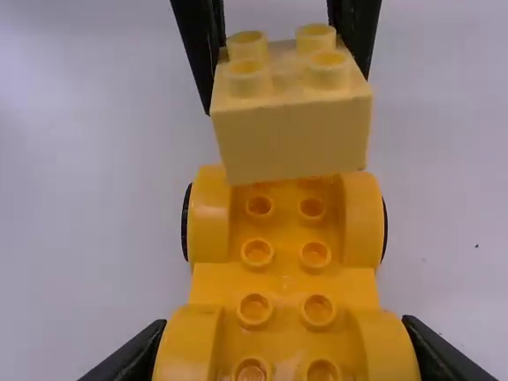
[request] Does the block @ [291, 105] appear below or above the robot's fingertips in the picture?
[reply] Above
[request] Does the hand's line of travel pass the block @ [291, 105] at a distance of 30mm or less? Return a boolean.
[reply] False
